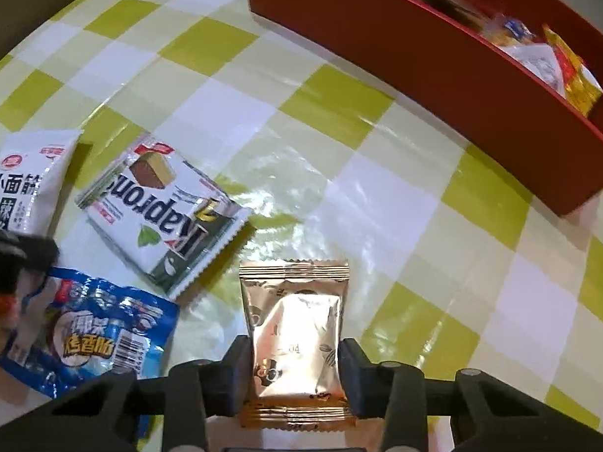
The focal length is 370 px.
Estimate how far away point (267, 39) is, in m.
0.24
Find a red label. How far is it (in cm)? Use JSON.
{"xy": [12, 161], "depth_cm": 18.2}
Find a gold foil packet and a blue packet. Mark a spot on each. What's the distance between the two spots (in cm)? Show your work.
Gold foil packet: at (294, 302), depth ≈ 14.6 cm
Blue packet: at (83, 326), depth ≈ 15.8 cm
Difference in the image plane ≈ 10.5 cm
Depth difference = 15.8 - 14.6 = 1.2 cm
Distance = √(difference in the image plane² + depth difference²) = √(10.5² + 1.2²) = 10.6 cm
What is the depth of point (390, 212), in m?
0.19
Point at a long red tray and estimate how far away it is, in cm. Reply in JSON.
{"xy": [563, 154], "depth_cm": 16.3}
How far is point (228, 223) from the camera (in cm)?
17.3
